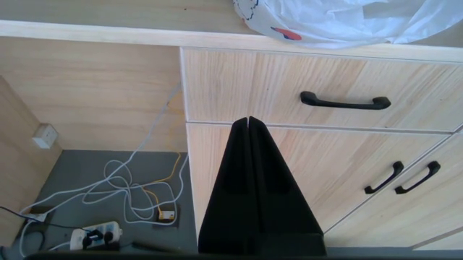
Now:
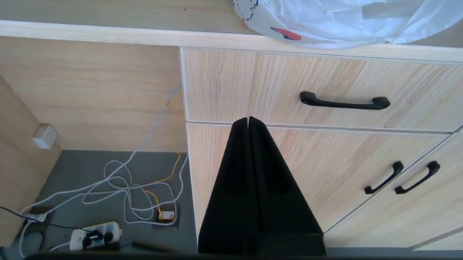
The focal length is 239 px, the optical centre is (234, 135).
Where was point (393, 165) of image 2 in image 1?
[393, 165]
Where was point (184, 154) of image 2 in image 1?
[184, 153]
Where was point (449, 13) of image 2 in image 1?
[450, 13]
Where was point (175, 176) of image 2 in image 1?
[175, 176]
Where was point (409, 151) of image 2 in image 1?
[410, 151]
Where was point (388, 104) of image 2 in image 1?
[389, 104]
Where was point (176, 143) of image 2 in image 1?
[176, 143]
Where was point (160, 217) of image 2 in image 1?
[161, 217]
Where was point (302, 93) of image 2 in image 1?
[302, 93]
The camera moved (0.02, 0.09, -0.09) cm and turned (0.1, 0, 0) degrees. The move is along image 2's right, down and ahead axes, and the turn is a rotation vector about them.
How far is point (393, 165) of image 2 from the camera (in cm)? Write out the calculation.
In image 1: (393, 165)
Lens distortion: small
Without the rotation = (393, 165) rotated by (-0.1, 0, 0) degrees = (393, 165)
Disparity in x = 393 - 393 = 0 px, too small to triangulate
Depth ≈ 45.6 cm
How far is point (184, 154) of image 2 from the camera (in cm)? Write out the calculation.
In image 1: (184, 153)
Lens distortion: small
Without the rotation = (184, 153) rotated by (-0.1, 0, 0) degrees = (184, 153)
Disparity in y = 153 - 154 = -1 px, too small to triangulate
Depth ≈ 120.2 cm
